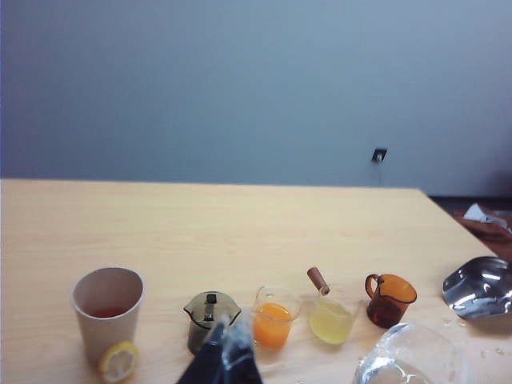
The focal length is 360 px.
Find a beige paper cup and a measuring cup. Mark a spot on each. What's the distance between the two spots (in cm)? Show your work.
Beige paper cup: pixel (107, 295), depth: about 41.1 cm
Measuring cup: pixel (394, 294), depth: about 54.0 cm
Gap in the image plane: about 37.1 cm
Depth gap = 54.0 - 41.1 = 12.9 cm
Straight-line distance = sqrt(gap in the image plane^2 + depth gap^2) = sqrt(37.1^2 + 12.9^2) = 39.3 cm
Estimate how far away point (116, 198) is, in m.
0.693
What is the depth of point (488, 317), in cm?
62.1
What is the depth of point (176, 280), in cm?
54.7
